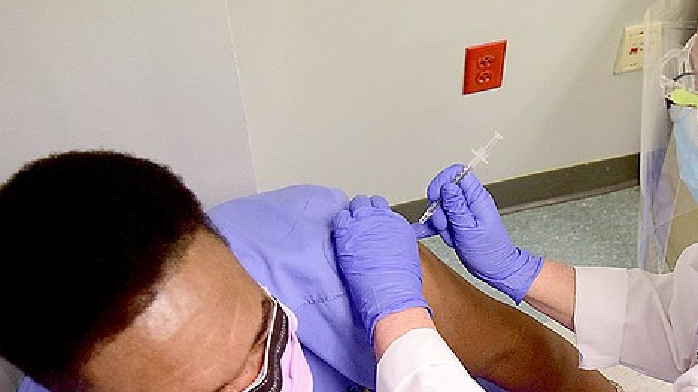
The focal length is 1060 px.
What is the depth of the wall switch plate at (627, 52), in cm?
202.7
